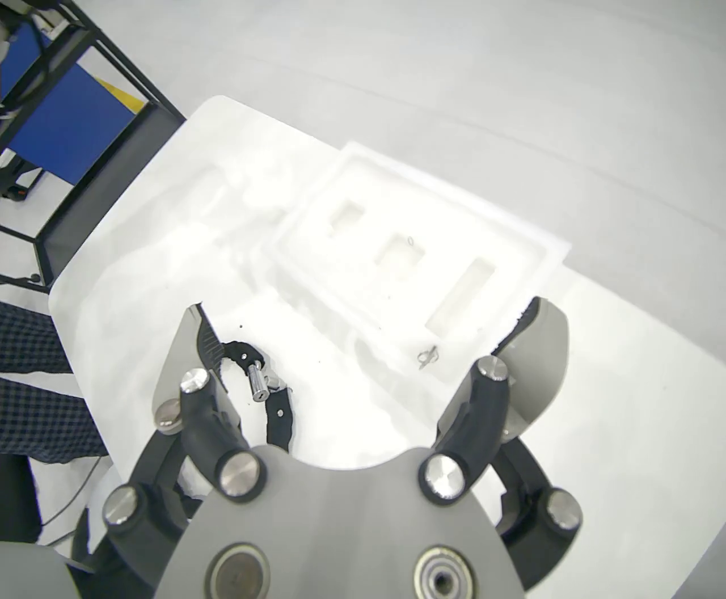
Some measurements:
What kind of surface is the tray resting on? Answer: A white tabletop.
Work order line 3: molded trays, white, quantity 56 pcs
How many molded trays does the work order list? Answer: The work order lists 56 pcs of molded trays.
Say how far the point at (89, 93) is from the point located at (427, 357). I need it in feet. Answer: approx 6.7 feet
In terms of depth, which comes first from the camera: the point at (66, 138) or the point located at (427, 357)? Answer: That's the point located at (427, 357).
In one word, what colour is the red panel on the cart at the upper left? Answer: Blue.
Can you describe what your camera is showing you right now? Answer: My open gripper is above a white table that holds a shallow white tray with recessed compartments and a small metal item near its edge. Another black mechanical piece with a shiny metal cylinder shows beside my left finger. A dark-framed cart with a blue panel and someone's checked clothing are visible at the left.
